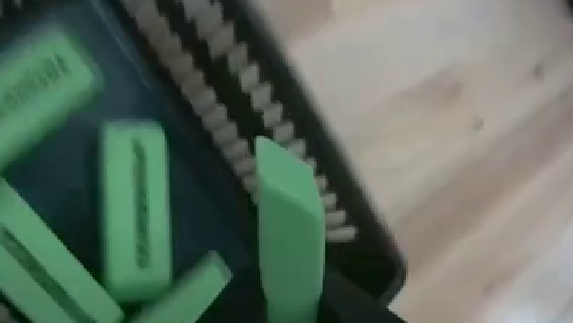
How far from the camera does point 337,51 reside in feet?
0.80

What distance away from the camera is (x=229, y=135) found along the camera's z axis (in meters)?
0.19

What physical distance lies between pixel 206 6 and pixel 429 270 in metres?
0.18

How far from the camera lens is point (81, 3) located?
6.82 inches

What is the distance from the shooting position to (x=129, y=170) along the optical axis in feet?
0.54

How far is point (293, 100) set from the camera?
162 millimetres

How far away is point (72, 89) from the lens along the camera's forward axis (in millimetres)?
157

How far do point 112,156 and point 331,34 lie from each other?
0.13m

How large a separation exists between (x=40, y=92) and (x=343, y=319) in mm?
123

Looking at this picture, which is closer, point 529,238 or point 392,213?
point 392,213

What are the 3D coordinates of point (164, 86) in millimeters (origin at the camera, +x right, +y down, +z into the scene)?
(-46, -28, 186)

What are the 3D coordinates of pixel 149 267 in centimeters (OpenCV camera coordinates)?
(-4.7, 3.6, 16.3)

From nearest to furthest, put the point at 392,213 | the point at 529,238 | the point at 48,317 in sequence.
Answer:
the point at 48,317 < the point at 392,213 < the point at 529,238

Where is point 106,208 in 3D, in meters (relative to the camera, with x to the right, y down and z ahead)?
(-0.061, 0.016, 0.163)

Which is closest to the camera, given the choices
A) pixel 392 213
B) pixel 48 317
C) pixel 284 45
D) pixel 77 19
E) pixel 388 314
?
pixel 388 314

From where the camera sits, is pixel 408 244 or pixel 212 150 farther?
pixel 408 244

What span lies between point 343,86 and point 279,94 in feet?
0.28

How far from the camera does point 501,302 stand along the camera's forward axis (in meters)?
0.30

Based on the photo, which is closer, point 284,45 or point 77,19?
point 77,19

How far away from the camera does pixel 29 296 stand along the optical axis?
0.457ft

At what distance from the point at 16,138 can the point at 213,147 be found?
70 millimetres

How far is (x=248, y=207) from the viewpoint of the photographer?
20.0cm

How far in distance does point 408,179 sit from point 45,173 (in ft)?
0.58
